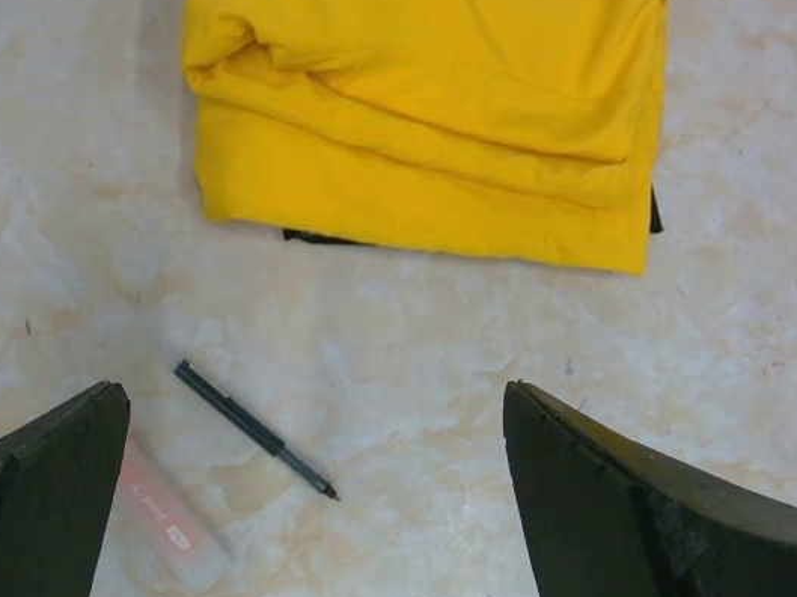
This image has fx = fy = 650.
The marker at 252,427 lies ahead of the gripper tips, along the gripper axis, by 3 inches.
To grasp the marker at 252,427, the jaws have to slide left.
